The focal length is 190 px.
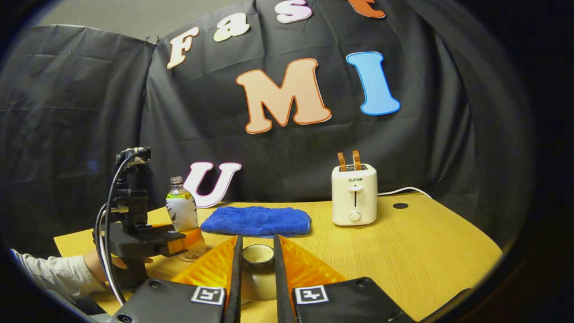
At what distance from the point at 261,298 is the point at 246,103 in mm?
862

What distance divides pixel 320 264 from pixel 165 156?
3.896 ft

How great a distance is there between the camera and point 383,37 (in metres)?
0.599

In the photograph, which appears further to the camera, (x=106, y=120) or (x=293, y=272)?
(x=106, y=120)

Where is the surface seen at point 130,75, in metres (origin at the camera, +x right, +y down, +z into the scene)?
(-1.123, -0.726, 0.862)

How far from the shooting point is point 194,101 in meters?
0.905

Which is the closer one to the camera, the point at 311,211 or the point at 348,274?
the point at 348,274

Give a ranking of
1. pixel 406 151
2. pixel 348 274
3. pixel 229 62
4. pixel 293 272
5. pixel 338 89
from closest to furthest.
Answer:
pixel 293 272 → pixel 348 274 → pixel 406 151 → pixel 338 89 → pixel 229 62

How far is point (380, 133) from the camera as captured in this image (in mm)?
667

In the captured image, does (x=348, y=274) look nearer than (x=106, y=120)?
Yes

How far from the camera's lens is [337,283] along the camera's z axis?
2.78 inches

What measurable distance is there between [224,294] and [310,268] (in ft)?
0.180

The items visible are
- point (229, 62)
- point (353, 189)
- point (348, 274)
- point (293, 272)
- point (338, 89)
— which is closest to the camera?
point (293, 272)

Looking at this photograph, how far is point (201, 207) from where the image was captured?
2.545 ft

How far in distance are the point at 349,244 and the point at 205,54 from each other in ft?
4.044

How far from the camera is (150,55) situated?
1.010m

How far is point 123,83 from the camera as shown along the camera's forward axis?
81.5cm

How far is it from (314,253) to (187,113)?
3.288 ft

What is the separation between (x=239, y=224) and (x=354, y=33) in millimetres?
1023

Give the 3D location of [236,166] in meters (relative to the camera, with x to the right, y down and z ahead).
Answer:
(-0.242, 0.026, 0.876)

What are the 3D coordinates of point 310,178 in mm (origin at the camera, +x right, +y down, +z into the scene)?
(101, 85, 797)

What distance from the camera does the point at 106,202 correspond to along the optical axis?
662 mm

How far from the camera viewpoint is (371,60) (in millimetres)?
635
